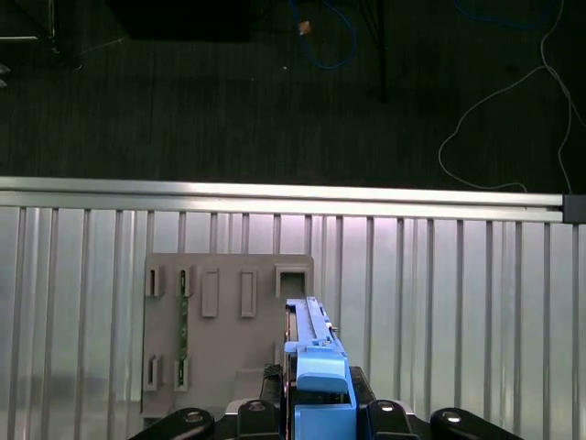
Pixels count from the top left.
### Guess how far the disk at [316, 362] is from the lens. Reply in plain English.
About 12.2 cm from the camera.

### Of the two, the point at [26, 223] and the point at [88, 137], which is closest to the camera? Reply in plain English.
The point at [26, 223] is nearer the lens.

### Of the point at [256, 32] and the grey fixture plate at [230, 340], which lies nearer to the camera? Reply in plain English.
It looks like the grey fixture plate at [230, 340] is nearer.

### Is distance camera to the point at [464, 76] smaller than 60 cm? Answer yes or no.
no

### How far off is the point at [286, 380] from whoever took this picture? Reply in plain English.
12.9 cm from the camera.

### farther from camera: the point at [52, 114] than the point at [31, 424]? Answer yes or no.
yes

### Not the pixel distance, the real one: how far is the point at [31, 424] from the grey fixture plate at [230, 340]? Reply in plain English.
It's about 26.5 cm.

